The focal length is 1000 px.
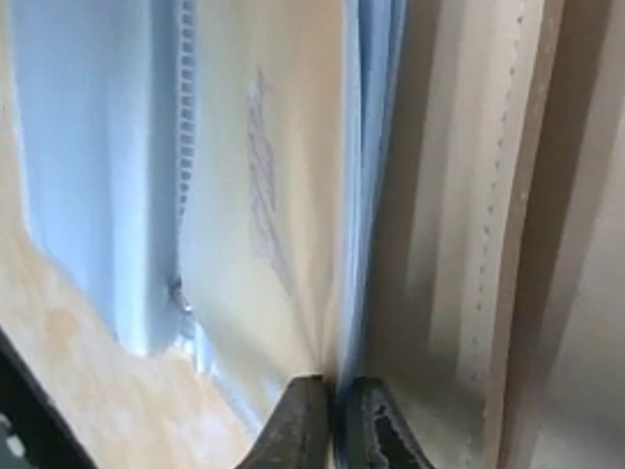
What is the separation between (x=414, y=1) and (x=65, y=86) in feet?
0.313

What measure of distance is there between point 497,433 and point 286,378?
1.69 inches

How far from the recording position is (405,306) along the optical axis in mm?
144

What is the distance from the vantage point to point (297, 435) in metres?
0.114

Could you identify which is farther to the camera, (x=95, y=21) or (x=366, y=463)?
(x=95, y=21)

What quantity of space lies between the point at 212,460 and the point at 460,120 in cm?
11.9

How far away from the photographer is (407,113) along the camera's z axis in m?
0.134

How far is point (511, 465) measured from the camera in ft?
0.466

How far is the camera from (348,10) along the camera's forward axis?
0.436 ft

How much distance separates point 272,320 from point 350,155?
1.55 inches

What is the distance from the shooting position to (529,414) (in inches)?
5.36

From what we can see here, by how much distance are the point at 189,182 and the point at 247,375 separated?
0.036 metres

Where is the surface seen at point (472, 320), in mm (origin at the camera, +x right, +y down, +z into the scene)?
(21, 12, 131)

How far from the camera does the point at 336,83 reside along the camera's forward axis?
0.138 m

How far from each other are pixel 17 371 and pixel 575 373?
0.237 m

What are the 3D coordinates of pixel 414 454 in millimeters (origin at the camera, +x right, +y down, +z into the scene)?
(11, 24, 109)

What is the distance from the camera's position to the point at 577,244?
0.123m

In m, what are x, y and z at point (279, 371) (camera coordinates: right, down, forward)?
(-0.005, 0.023, 0.167)

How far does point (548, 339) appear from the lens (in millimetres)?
130

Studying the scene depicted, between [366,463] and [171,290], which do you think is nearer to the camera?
[366,463]
